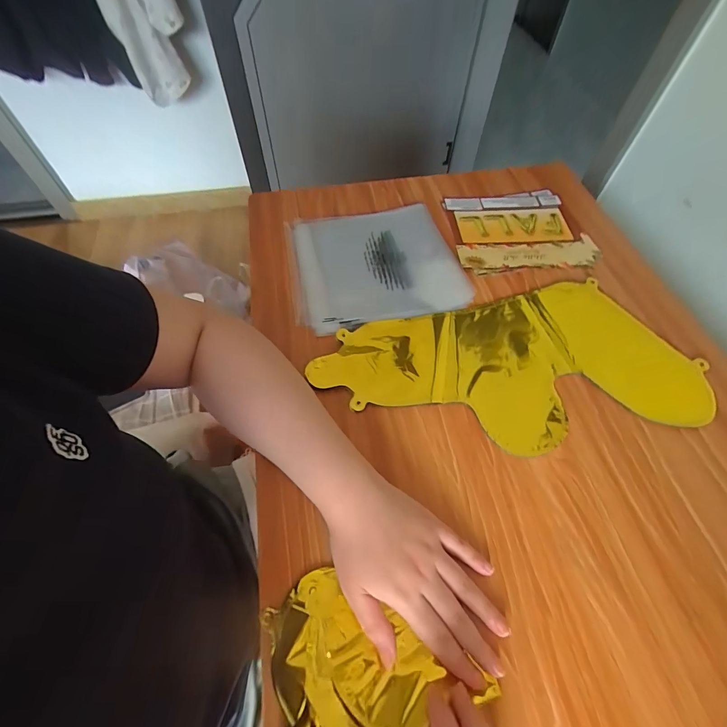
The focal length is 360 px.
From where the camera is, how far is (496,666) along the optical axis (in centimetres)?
27.3

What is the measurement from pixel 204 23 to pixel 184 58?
26.4cm

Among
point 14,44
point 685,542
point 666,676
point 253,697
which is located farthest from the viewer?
point 14,44

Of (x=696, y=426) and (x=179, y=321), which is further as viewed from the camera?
(x=696, y=426)

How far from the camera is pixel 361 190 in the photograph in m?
0.611

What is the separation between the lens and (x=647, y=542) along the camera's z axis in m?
0.331

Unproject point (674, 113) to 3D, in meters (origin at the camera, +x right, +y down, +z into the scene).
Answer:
(0.535, -0.431, 0.624)

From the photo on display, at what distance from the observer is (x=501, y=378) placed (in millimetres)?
417

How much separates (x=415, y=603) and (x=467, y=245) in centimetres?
44.3

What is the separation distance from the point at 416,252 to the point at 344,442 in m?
0.298

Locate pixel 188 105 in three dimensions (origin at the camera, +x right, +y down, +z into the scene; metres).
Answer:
(-0.693, -1.025, 1.439)

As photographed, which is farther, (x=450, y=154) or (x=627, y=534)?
(x=450, y=154)

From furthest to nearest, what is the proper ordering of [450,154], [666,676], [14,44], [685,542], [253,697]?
[450,154] > [14,44] > [253,697] > [685,542] > [666,676]

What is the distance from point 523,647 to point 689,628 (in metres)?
0.140

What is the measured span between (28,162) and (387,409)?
186.7 centimetres

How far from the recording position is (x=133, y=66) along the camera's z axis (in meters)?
1.098

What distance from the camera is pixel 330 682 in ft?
0.873

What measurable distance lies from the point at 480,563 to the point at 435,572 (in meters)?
0.045

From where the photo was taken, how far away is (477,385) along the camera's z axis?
0.411 m

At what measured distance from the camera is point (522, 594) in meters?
0.309

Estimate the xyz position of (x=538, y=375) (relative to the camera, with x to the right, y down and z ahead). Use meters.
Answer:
(0.200, 0.014, 0.413)

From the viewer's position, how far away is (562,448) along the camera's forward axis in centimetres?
37.0

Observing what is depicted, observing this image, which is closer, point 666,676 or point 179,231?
point 666,676
